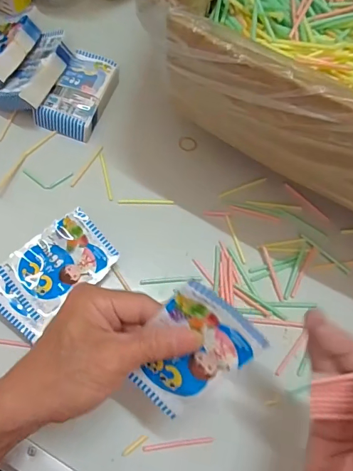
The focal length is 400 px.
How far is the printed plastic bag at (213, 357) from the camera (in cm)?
28.3
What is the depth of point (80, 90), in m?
0.47
